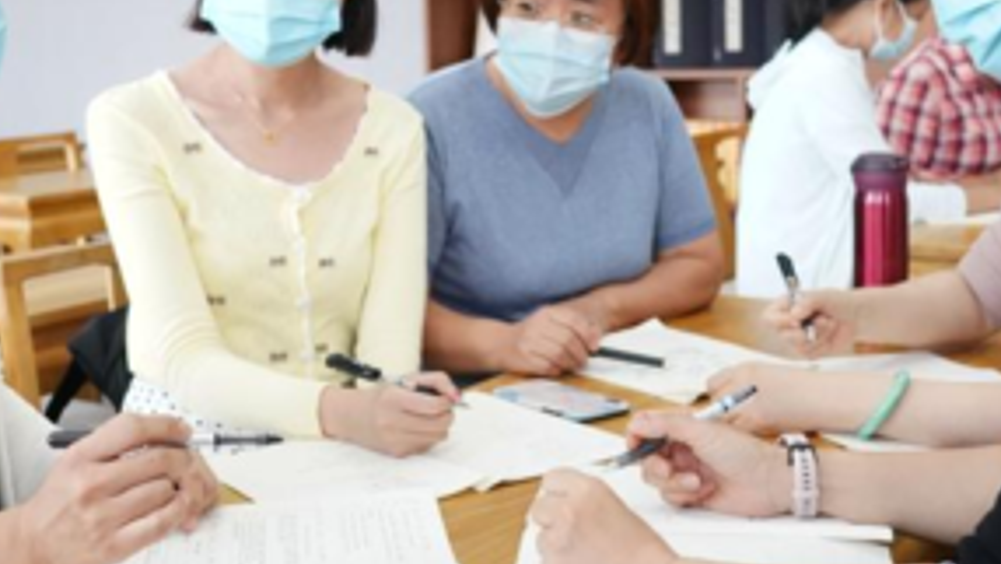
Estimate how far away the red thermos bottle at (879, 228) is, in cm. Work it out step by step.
Edge pixels: (880, 151), (879, 287)
Physical size ≈ 19.5 cm
Size in the image = sqrt((880 - 879)^2 + (287 - 151)^2) = 136 px
Focal length ≈ 1430 px
Distance from the camera = focal length * physical size / size in the image = 1430 * 19.5 / 136 = 205.0 cm
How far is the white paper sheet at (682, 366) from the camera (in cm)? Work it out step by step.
Edge pixels: (582, 370), (784, 360)
Physical size ≈ 24.1 cm
Size in the image = sqrt((784 - 582)^2 + (370 - 360)^2) = 202 px
Distance from the camera = focal length * physical size / size in the image = 1430 * 24.1 / 202 = 170.6 cm
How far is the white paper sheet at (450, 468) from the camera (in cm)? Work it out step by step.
Edge pixels: (208, 458), (621, 442)
Physical size ≈ 38.2 cm
Size in the image = sqrt((621 - 208)^2 + (458 - 442)^2) = 413 px
Distance from the camera = focal length * physical size / size in the image = 1430 * 38.2 / 413 = 132.3 cm
